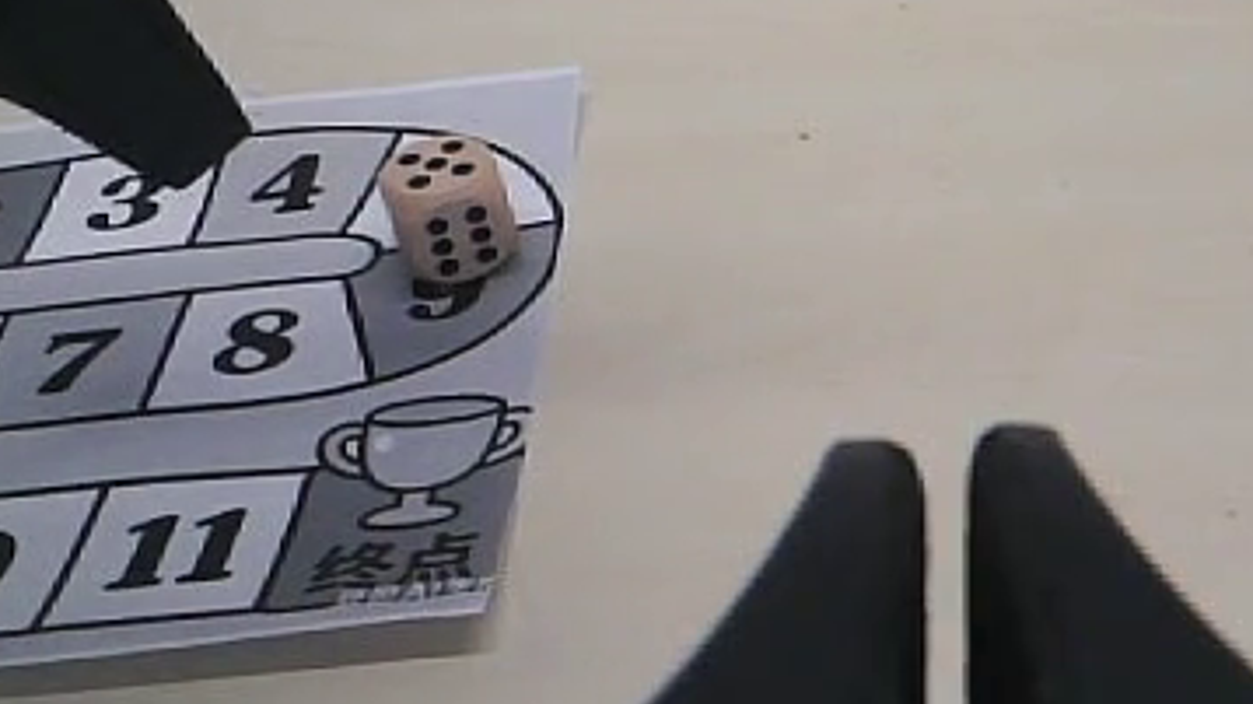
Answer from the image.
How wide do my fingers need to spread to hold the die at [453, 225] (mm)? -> 29 millimeters
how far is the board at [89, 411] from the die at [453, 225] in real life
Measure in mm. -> 94 millimeters
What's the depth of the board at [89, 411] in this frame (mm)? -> 415 millimeters
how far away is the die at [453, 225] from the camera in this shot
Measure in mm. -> 434 millimeters
